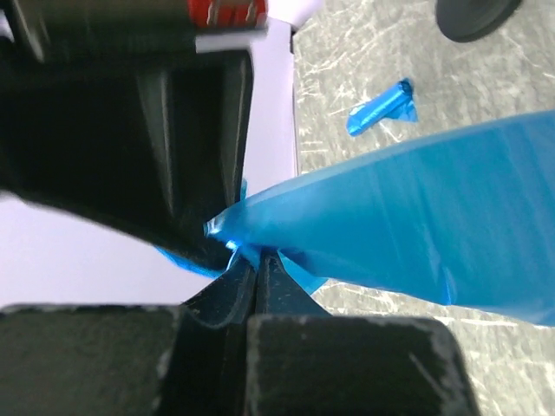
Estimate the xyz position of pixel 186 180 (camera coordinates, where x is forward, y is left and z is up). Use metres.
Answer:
(0.105, 0.028, 0.009)

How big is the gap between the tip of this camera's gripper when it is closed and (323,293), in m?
0.516

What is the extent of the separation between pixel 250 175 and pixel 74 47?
65.6 centimetres

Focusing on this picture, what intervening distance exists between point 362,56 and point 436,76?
16.4 cm

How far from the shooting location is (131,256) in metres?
0.555

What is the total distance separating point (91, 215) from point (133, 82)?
3.5 cm

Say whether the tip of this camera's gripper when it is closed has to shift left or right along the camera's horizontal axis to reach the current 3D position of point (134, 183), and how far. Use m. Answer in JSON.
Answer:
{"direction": "left", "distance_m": 0.033}

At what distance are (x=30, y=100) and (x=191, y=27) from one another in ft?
0.123

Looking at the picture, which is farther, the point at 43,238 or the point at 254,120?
the point at 254,120

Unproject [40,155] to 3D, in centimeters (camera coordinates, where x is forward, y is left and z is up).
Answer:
(7.6, 5.3, 1.2)

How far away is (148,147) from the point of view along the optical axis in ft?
0.305

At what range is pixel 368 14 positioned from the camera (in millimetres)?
569

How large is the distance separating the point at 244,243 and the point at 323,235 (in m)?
0.033

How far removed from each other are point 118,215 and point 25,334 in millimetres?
64

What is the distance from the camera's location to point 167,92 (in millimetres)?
85

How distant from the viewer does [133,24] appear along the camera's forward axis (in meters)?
0.064

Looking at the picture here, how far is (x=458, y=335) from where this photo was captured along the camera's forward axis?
0.411 meters

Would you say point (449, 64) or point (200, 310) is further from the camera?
point (449, 64)

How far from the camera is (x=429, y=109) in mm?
460

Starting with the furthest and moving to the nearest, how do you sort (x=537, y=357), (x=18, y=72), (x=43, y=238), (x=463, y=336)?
(x=43, y=238), (x=463, y=336), (x=537, y=357), (x=18, y=72)

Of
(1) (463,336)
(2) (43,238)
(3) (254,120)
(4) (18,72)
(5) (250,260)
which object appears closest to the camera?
(4) (18,72)

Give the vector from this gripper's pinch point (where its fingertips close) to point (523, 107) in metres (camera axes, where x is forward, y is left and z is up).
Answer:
(0.211, -0.271, 0.128)

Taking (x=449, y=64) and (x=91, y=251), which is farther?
(x=91, y=251)

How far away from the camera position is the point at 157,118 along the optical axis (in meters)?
0.089

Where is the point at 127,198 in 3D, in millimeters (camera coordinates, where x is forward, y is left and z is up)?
(94, 41, 3)

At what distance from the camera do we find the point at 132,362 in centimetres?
3.1

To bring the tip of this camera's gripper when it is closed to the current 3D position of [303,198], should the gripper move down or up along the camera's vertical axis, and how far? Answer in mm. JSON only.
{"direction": "up", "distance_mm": 22}
